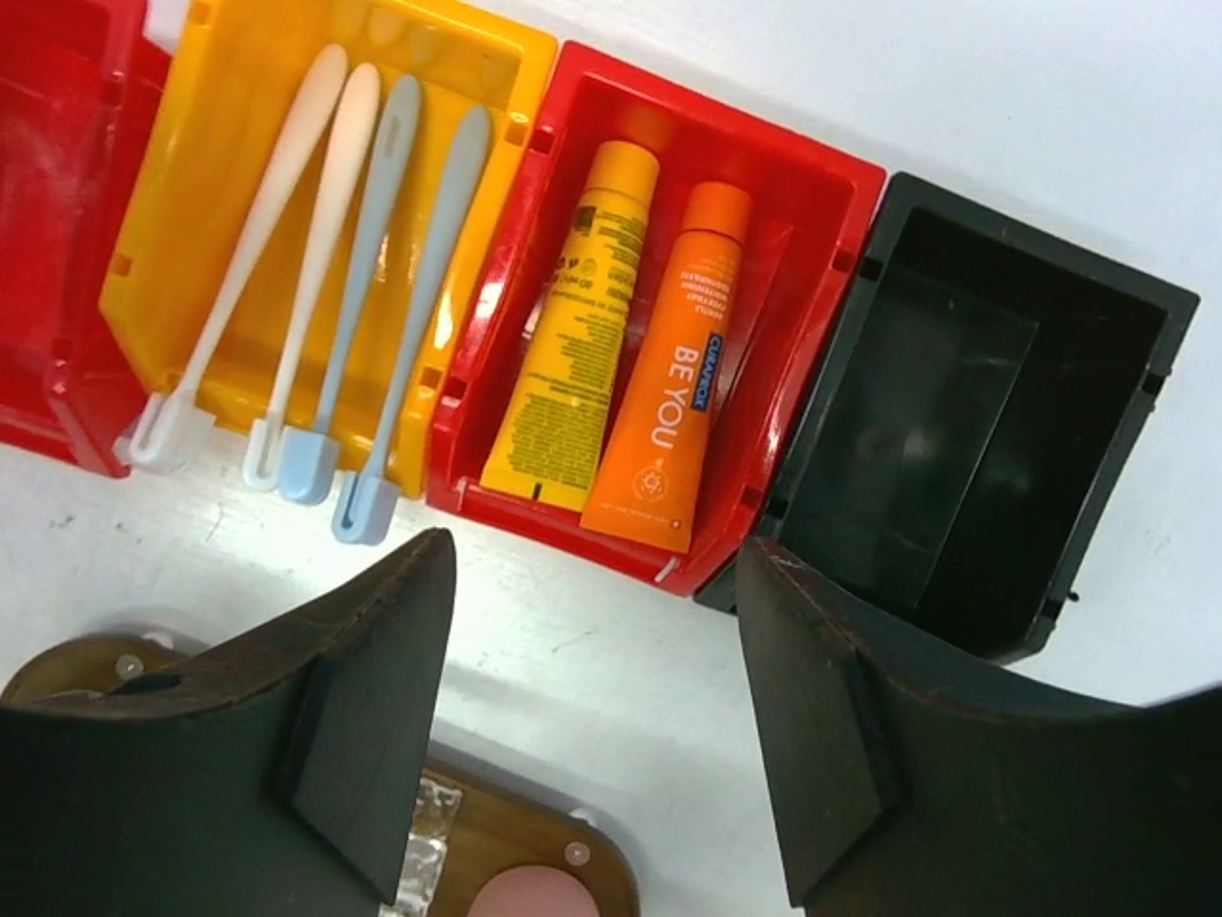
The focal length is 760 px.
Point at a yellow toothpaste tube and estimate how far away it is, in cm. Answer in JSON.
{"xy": [548, 440], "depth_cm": 30.2}
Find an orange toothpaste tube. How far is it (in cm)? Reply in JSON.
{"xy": [646, 486], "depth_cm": 30.3}
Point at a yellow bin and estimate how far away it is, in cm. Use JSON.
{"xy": [243, 56], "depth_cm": 27.0}
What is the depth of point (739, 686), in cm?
36.3
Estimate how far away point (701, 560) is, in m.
0.294
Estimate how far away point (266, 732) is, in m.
0.066
